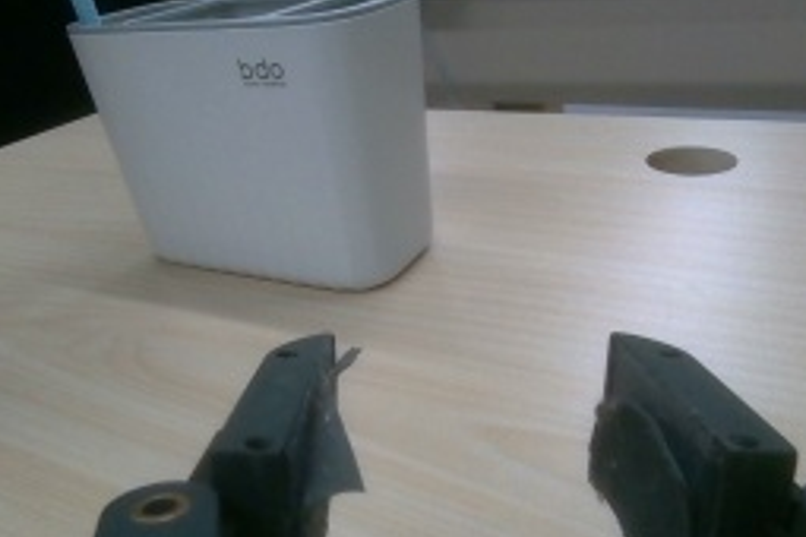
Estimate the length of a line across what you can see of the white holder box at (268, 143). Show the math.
True size ≈ 14.0 cm
Endpoints: (119, 153), (425, 133)
Size in pixels = √((425 - 119)² + (153 - 133)²) = 307 px
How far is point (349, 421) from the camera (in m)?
0.228
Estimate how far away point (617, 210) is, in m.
0.345
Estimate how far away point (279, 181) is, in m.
0.278
